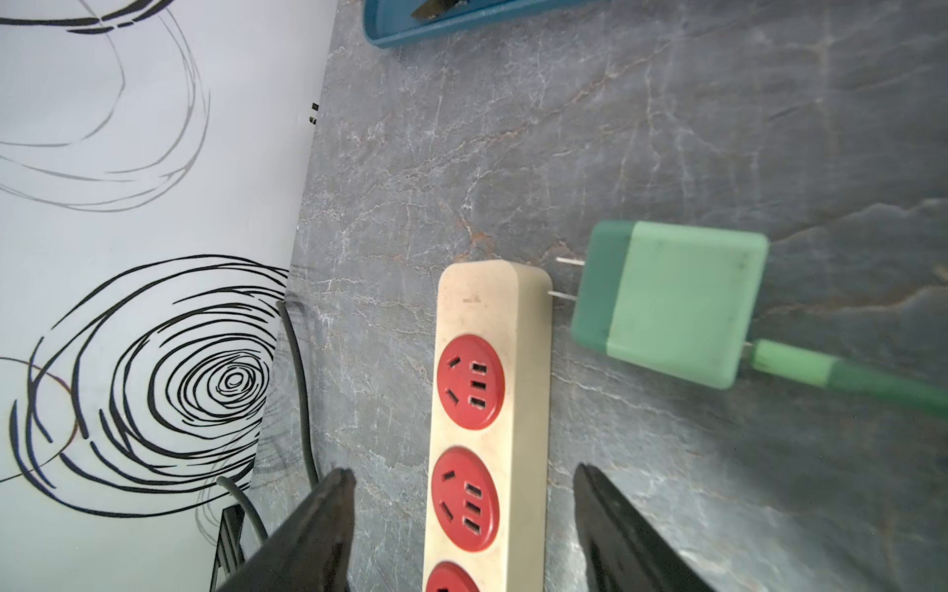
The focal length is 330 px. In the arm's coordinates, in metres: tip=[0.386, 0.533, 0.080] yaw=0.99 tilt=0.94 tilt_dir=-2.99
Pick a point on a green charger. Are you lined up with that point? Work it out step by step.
Green charger: at (677, 306)
Spot straight below the gripper: (563, 446)
Error right in the picture ≈ 0.050 m
Error up in the picture ≈ 0.047 m
Picture right, in the arm's axes = (cos(yaw), sin(yaw)) = (cos(0.99), sin(0.99)) = (0.549, 0.836)
Picture up, in the arm's axes = (-sin(yaw), cos(yaw)) = (-0.836, 0.549)
Move = error right × picture right + error up × picture up = 0.050 × (0.549, 0.836) + 0.047 × (-0.836, 0.549) = (-0.012, 0.068) m
Goal = tip + move = (0.386, 0.533) + (-0.012, 0.068) = (0.374, 0.601) m
Length of the move = √((-0.012)² + 0.068²) = 0.069 m
Lined up (within 0.02 m)? 0.069 ≥ 0.02, so no
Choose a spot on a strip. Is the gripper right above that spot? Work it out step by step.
Strip: at (492, 306)
Spot straight below the gripper: (563, 446)
Error right in the picture ≈ -0.013 m
Error up in the picture ≈ 0.053 m
Picture right, in the arm's axes = (cos(yaw), sin(yaw)) = (cos(0.99), sin(0.99)) = (0.549, 0.836)
Picture up, in the arm's axes = (-sin(yaw), cos(yaw)) = (-0.836, 0.549)
Move = error right × picture right + error up × picture up = -0.013 × (0.549, 0.836) + 0.053 × (-0.836, 0.549) = (-0.051, 0.018) m
Goal = tip + move = (0.386, 0.533) + (-0.051, 0.018) = (0.335, 0.551) m
Length of the move = √((-0.051)² + 0.018²) = 0.054 m
Lined up (within 0.02 m)? 0.054 ≥ 0.02, so no
